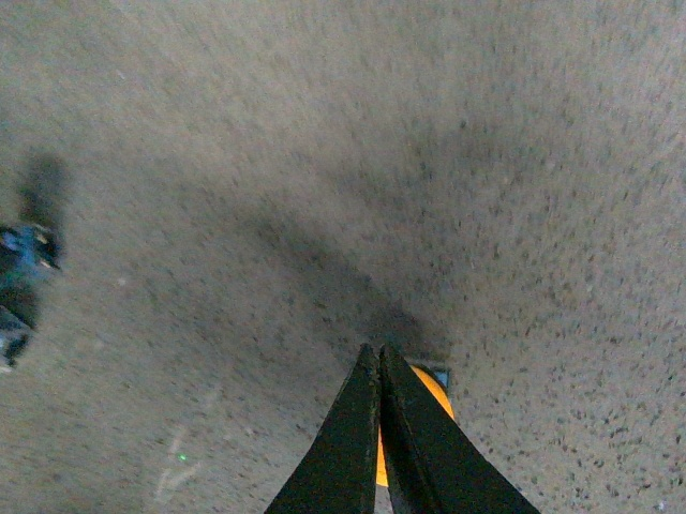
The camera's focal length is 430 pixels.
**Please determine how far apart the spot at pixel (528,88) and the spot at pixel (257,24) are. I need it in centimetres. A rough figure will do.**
17 cm.

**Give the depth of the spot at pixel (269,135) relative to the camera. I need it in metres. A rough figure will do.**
0.26 m.

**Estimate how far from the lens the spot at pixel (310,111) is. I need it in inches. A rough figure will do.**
10 in.

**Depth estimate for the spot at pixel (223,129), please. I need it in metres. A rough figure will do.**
0.27 m.

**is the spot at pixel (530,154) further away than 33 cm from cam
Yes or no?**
No.

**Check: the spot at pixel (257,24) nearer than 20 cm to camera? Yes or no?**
No.

